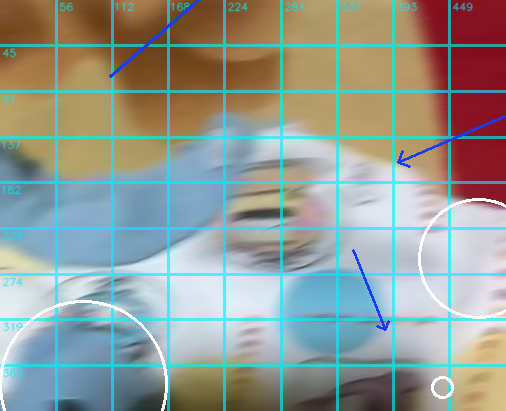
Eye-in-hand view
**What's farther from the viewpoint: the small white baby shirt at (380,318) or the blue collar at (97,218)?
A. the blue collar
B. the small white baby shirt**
A. the blue collar

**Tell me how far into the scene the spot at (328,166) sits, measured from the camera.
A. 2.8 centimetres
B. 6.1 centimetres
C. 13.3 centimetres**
C. 13.3 centimetres

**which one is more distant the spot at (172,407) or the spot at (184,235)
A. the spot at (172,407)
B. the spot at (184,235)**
B. the spot at (184,235)

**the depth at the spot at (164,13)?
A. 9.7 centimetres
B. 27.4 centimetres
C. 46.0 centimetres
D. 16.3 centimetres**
D. 16.3 centimetres

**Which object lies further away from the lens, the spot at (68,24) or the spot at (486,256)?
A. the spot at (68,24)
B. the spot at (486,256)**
A. the spot at (68,24)

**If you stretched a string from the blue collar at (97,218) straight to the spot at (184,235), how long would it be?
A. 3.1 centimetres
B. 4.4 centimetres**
A. 3.1 centimetres

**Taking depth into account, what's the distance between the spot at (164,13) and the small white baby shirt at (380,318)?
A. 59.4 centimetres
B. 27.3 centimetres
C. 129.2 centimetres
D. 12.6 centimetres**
D. 12.6 centimetres

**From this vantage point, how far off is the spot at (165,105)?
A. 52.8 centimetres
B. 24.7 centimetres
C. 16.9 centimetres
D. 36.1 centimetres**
C. 16.9 centimetres

